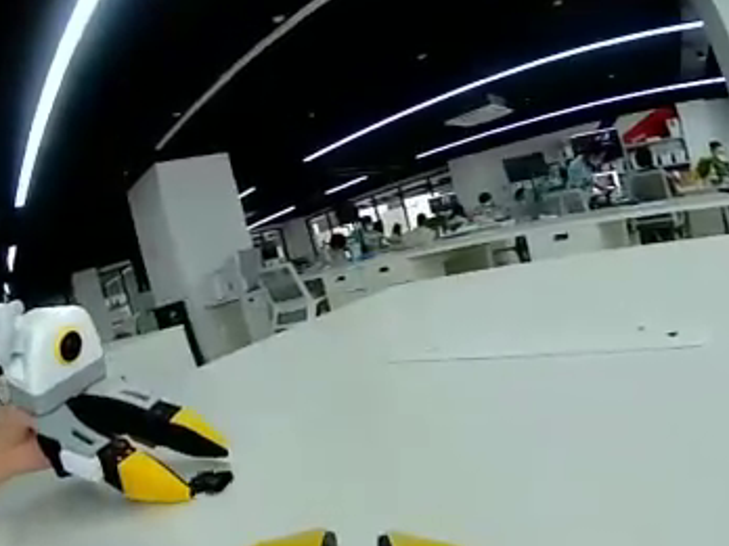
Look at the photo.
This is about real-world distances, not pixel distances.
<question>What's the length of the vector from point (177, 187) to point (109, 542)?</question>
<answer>About 4.854 m apart.</answer>
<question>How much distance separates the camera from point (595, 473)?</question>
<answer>Point (595, 473) sits about 0.190 m away.</answer>
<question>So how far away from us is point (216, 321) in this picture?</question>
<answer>Close to 4.577 m.</answer>
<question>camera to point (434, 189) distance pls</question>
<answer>Roughly 5.443 m.</answer>
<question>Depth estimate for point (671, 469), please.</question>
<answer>I'd say 0.169 m.</answer>
